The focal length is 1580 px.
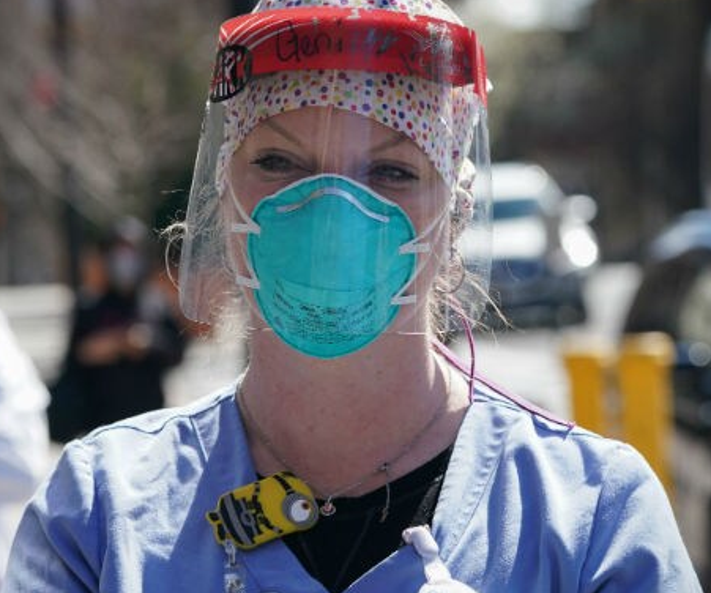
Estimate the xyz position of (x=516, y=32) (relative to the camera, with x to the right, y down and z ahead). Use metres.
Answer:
(4.29, -7.05, 42.48)

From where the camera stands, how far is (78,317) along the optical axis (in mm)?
6423

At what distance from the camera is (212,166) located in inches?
88.4

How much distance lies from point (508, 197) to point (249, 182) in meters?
20.7

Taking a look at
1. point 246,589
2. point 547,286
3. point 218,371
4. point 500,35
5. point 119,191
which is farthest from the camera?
point 500,35

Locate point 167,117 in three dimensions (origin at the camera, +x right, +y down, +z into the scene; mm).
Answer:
(-2296, -2190, 19367)

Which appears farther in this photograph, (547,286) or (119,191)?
(547,286)

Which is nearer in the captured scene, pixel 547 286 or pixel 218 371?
pixel 218 371

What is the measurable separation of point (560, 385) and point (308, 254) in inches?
615

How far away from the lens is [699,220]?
770cm

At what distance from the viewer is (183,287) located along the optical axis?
232 cm

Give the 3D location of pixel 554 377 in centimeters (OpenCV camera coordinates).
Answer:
(233, 95, 1859)

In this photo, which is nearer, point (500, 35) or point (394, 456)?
point (394, 456)

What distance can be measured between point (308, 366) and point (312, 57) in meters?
0.41

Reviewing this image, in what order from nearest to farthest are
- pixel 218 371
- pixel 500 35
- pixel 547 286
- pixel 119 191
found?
pixel 218 371 → pixel 119 191 → pixel 547 286 → pixel 500 35

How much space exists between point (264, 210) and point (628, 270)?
36063 mm

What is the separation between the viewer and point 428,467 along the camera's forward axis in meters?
2.12

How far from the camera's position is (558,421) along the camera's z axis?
2.17 metres

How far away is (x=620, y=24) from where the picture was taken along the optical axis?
41.9 meters

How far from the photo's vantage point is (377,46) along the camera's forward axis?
2.05m

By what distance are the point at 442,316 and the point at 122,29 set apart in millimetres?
18854

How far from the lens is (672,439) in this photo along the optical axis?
23.3 ft

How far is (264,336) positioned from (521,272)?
20.0 meters
